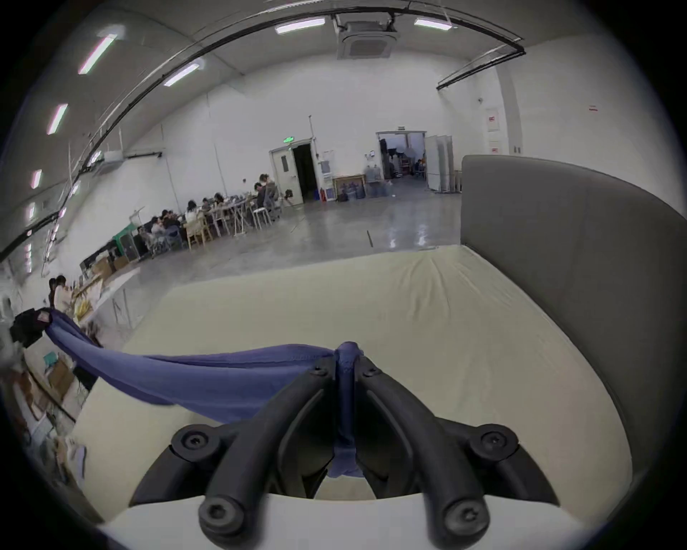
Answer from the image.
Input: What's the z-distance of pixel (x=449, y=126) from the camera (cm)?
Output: About 531.3 cm from the camera.
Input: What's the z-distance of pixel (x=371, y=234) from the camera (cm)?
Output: About 294.0 cm from the camera.
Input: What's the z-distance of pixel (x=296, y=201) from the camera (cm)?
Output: About 655.6 cm from the camera.
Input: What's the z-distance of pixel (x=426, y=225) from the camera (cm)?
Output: About 307.9 cm from the camera.
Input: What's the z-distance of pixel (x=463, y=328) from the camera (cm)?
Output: About 54.0 cm from the camera.
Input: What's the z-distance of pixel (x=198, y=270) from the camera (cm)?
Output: About 288.3 cm from the camera.
